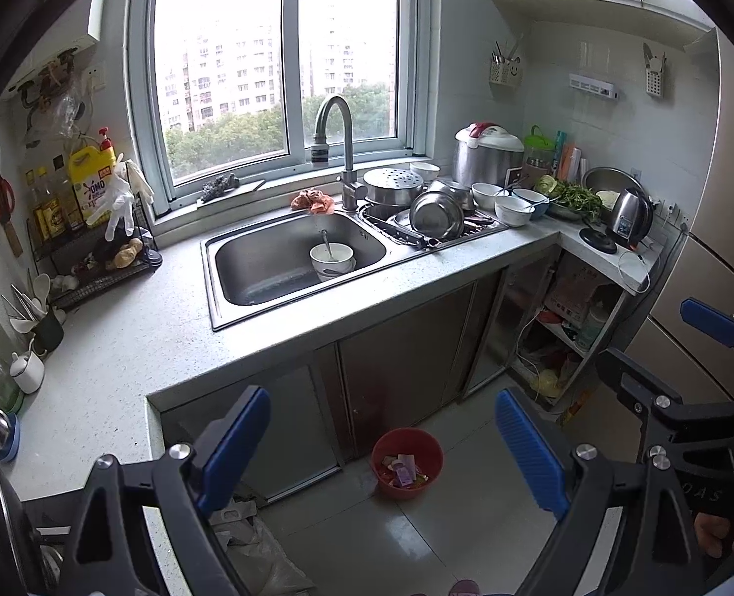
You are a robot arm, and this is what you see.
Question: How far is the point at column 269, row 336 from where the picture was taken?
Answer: 473 mm, roughly.

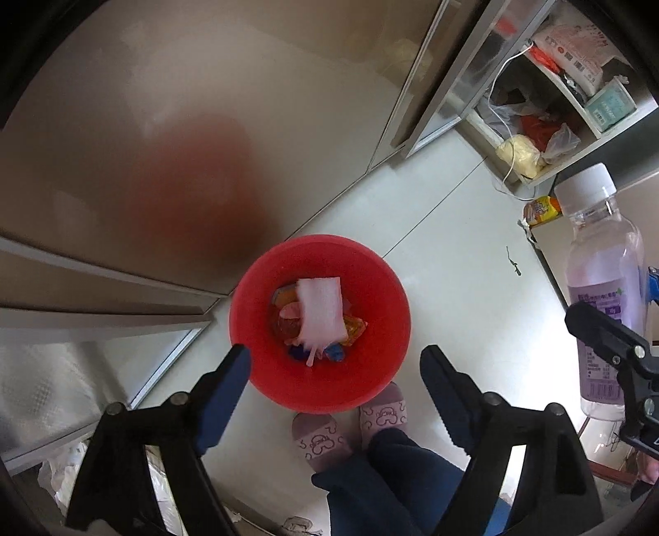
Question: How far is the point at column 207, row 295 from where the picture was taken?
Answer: 363 mm, roughly.

